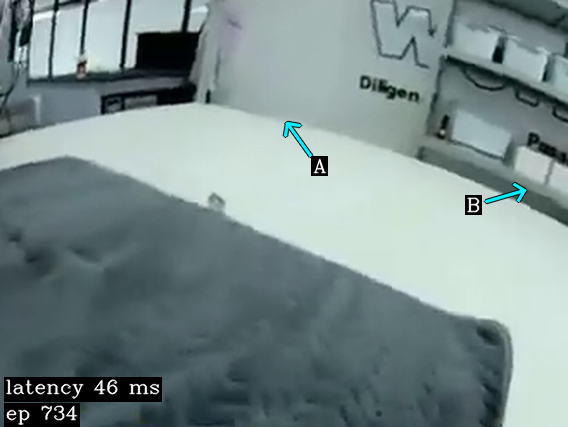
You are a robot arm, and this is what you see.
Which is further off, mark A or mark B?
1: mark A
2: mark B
2
